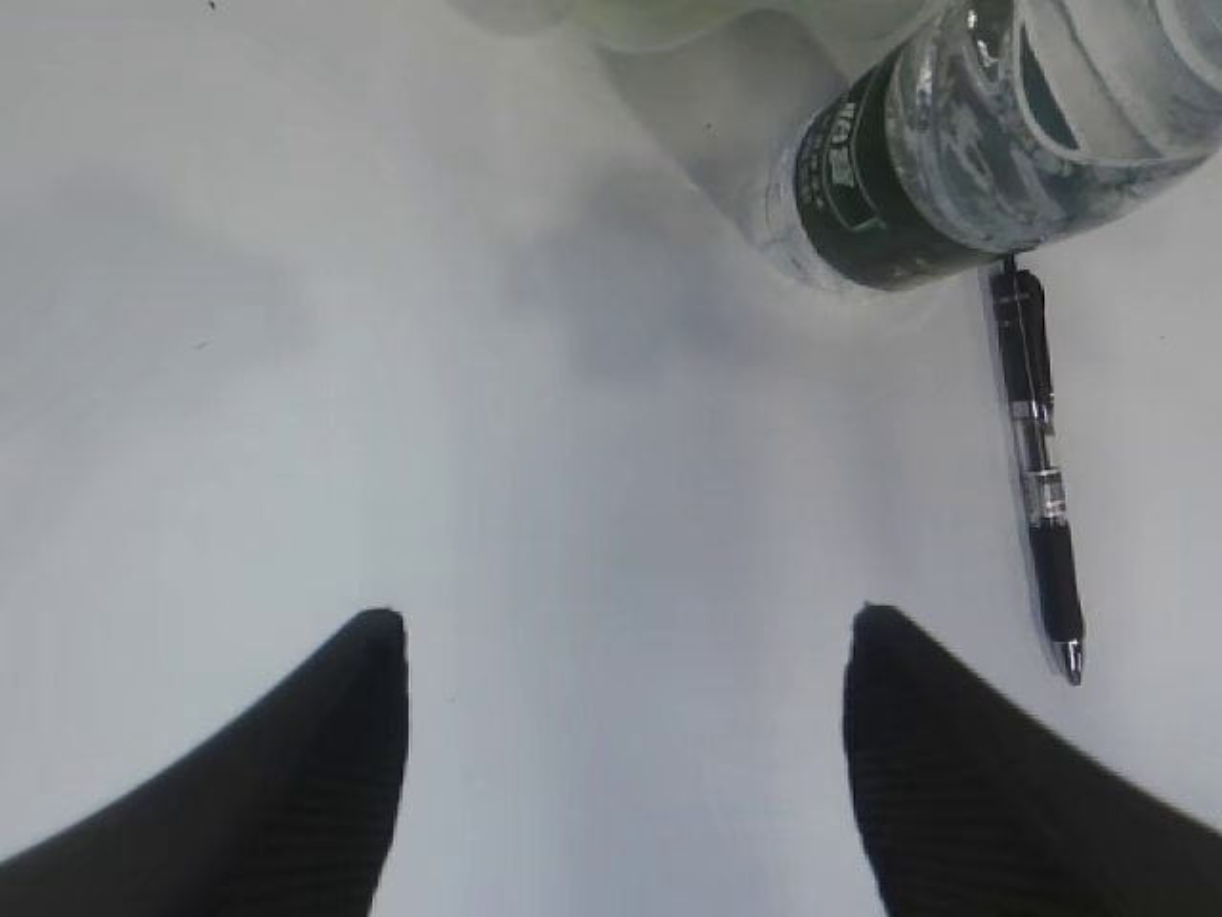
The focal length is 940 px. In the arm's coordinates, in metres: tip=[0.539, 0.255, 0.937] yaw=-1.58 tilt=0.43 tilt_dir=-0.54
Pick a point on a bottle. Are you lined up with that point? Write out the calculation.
Bottle: pixel (1020, 123)
Going straight down, the gripper lands at: (498, 534)
Error right in the image ≈ 0.088 m
Error up in the image ≈ 0.092 m
Image right, in the arm's axes = (cos(yaw), sin(yaw)) = (cos(-1.58), sin(-1.58)) = (-0.009, -1.000)
Image up, in the arm's axes = (-sin(yaw), cos(yaw)) = (1.000, -0.009)
Move = error right × image right + error up × image up = 0.088 × (-0.009, -1.000) + 0.092 × (1.000, -0.009) = (0.091, -0.089) m
Target = tip + move = (0.539, 0.255) + (0.091, -0.089) = (0.630, 0.166) m
Distance to move = √(0.091² + (-0.089)²) = 0.127 m
Lined up (within 0.02 m)? 0.127 ≥ 0.02, so no
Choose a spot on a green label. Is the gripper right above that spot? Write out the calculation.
Green label: pixel (863, 224)
Going straight down, the gripper lands at: (498, 534)
Error right in the image ≈ 0.087 m
Error up in the image ≈ 0.085 m
Image right, in the arm's axes = (cos(yaw), sin(yaw)) = (cos(-1.58), sin(-1.58)) = (-0.009, -1.000)
Image up, in the arm's axes = (-sin(yaw), cos(yaw)) = (1.000, -0.009)
Move = error right × image right + error up × image up = 0.087 × (-0.009, -1.000) + 0.085 × (1.000, -0.009) = (0.084, -0.088) m
Target = tip + move = (0.539, 0.255) + (0.084, -0.088) = (0.623, 0.167) m
Distance to move = √(0.084² + (-0.088)²) = 0.122 m
Lined up (within 0.02 m)? 0.122 ≥ 0.02, so no
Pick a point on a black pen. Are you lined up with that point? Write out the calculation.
Black pen: pixel (1016, 287)
Going straight down, the gripper lands at: (498, 534)
Error right in the image ≈ 0.167 m
Error up in the image ≈ 0.079 m
Image right, in the arm's axes = (cos(yaw), sin(yaw)) = (cos(-1.58), sin(-1.58)) = (-0.009, -1.000)
Image up, in the arm's axes = (-sin(yaw), cos(yaw)) = (1.000, -0.009)
Move = error right × image right + error up × image up = 0.167 × (-0.009, -1.000) + 0.079 × (1.000, -0.009) = (0.077, -0.168) m
Target = tip + move = (0.539, 0.255) + (0.077, -0.168) = (0.616, 0.087) m
Distance to move = √(0.077² + (-0.168)²) = 0.185 m
Lined up (within 0.02 m)? 0.185 ≥ 0.02, so no
